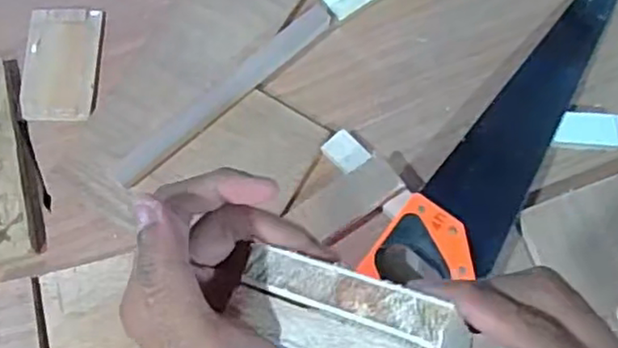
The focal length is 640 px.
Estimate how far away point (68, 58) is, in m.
0.76
